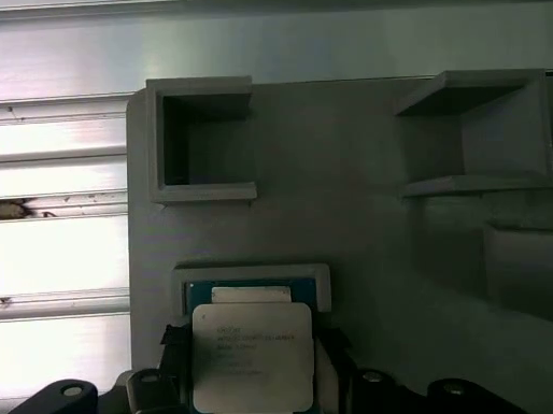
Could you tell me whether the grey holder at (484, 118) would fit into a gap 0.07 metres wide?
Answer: yes
